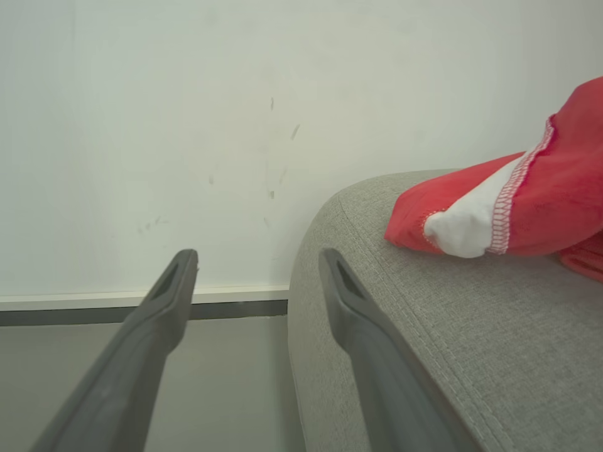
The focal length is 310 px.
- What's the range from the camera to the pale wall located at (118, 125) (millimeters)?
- Its depth is about 383mm.
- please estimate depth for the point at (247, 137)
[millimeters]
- I'd estimate 418mm.
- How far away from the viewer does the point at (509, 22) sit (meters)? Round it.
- I'd estimate 0.40m.
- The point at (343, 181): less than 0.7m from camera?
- yes
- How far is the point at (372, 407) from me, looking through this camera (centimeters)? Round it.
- Its depth is about 7cm.
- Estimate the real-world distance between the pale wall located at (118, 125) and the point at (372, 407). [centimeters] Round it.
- Close to 44cm.
